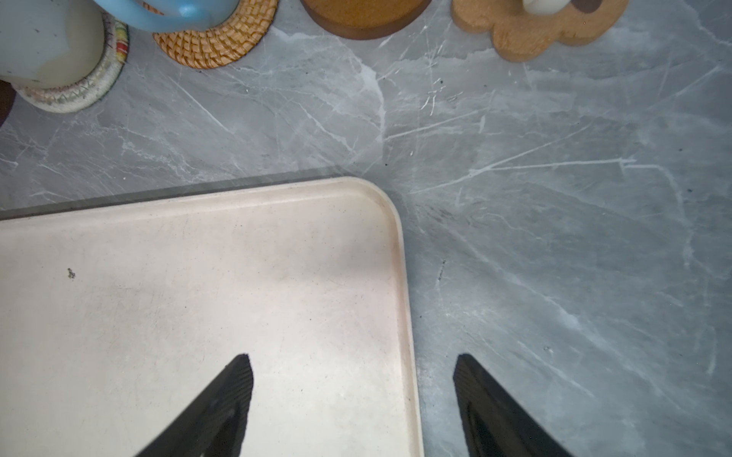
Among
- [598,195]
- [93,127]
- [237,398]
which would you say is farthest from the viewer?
[93,127]

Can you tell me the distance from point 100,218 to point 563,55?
342mm

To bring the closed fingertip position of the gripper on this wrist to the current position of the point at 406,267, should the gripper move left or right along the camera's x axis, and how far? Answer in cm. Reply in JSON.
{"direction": "right", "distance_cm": 3.4}

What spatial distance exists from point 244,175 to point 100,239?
0.398 feet

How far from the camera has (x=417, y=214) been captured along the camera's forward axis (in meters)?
0.17

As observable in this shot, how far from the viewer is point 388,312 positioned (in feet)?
0.55

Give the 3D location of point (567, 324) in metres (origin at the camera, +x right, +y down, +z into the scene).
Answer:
(0.131, 0.061, 0.160)

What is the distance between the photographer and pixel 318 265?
175 mm

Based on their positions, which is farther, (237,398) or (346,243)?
(346,243)

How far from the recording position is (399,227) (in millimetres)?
158

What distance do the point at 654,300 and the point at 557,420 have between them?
9.0cm

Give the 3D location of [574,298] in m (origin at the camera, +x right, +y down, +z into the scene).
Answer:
(0.136, 0.045, 0.161)

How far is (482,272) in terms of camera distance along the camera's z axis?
0.17m

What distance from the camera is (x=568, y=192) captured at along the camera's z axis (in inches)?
6.43

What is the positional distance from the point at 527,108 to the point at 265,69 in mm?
184

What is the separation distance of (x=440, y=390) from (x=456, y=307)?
0.169 ft

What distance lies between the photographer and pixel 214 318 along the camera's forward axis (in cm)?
18.2

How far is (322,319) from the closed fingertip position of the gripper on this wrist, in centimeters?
8.3

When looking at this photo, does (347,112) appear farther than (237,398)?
Yes

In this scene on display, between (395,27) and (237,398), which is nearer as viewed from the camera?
(237,398)

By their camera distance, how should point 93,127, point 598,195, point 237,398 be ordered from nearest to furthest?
point 237,398 → point 598,195 → point 93,127

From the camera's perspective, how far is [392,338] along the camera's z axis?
168 millimetres

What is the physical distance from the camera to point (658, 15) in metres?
0.16

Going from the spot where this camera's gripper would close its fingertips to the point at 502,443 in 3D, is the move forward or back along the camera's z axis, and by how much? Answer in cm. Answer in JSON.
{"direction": "back", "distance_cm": 2.8}

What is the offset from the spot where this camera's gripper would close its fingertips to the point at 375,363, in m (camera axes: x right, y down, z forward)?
(0.013, 0.037, 0.074)

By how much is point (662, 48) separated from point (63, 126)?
430 mm

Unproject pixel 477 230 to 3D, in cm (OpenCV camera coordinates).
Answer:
(7.9, 0.5, 16.8)
